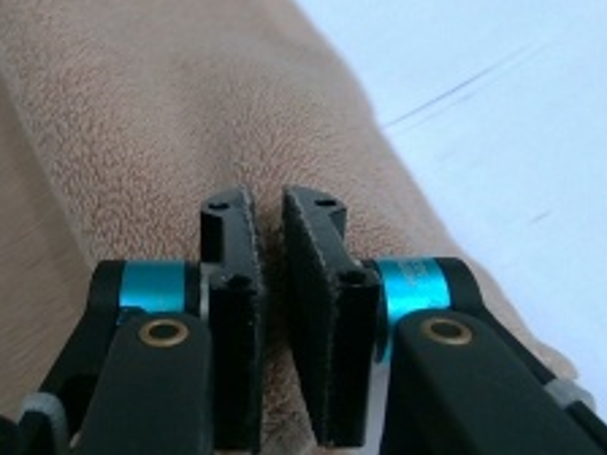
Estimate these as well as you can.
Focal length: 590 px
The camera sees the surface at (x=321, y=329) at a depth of 86mm.
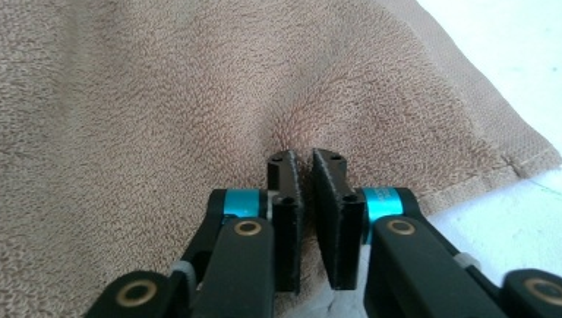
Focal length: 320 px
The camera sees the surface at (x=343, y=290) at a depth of 85mm.
